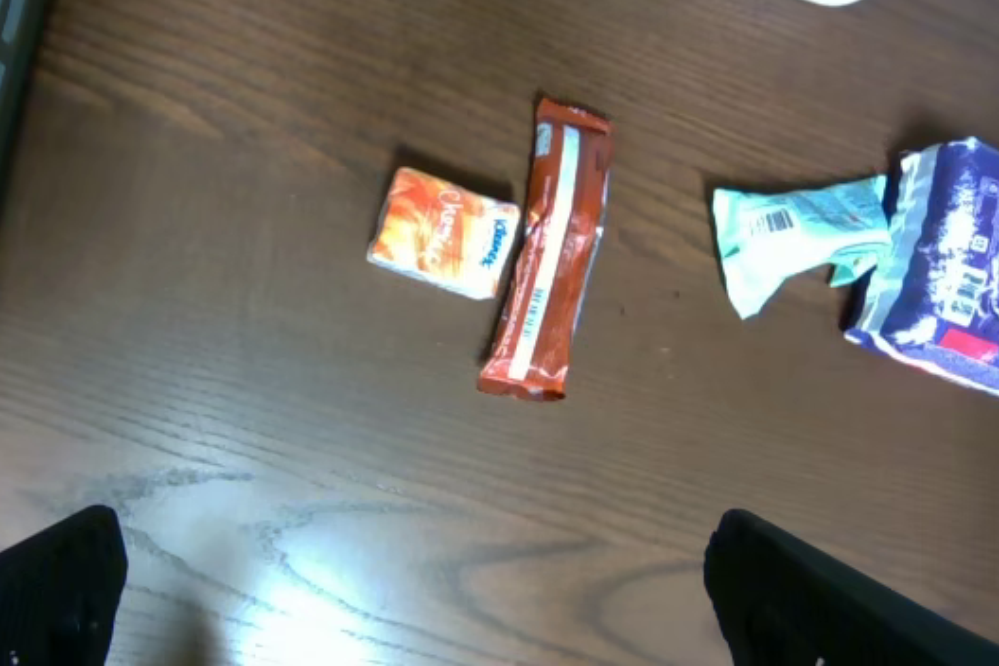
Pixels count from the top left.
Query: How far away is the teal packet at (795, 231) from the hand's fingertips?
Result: approximately 14.3 in
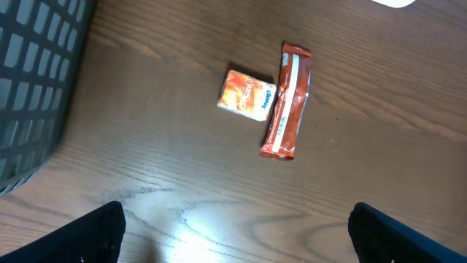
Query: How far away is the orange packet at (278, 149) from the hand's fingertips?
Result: approximately 10.3 in
